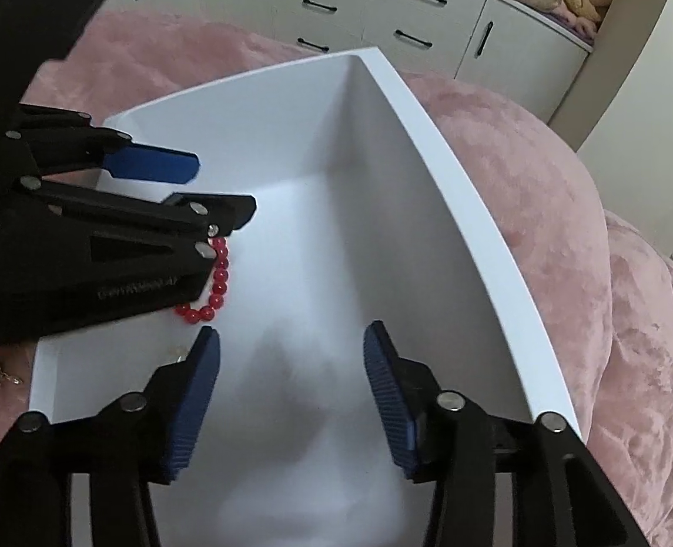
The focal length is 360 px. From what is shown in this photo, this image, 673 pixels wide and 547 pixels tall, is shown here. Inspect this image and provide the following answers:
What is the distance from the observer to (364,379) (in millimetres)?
196

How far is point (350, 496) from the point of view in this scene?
16.4 centimetres

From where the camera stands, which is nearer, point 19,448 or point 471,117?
point 19,448

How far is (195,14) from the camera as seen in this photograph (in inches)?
43.63

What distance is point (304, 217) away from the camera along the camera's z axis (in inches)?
9.99

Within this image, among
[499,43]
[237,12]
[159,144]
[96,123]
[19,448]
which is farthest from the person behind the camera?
[237,12]

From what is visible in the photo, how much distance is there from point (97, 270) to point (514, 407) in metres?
0.118

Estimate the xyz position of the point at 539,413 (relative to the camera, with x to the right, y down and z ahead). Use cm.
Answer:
(5.8, 4.0, 8.4)

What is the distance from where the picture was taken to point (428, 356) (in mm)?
173

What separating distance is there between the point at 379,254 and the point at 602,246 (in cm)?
19.9

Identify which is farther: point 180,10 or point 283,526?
point 180,10

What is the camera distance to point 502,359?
0.328ft

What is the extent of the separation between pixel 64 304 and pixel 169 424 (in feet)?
0.116

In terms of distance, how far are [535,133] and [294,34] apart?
122.2 centimetres

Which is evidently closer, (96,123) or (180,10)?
(96,123)

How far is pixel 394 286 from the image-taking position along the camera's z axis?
0.685ft

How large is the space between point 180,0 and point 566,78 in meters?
1.421

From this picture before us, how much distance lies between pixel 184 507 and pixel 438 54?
1288mm

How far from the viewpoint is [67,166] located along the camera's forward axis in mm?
116

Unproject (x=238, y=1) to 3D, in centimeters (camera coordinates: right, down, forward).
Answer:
(-35.8, -106.8, 108.5)

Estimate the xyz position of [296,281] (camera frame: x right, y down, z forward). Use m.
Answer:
(-0.025, 0.005, 0.228)

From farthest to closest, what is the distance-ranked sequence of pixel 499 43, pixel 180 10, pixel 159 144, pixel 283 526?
1. pixel 180 10
2. pixel 499 43
3. pixel 159 144
4. pixel 283 526

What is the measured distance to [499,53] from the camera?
91.6 centimetres
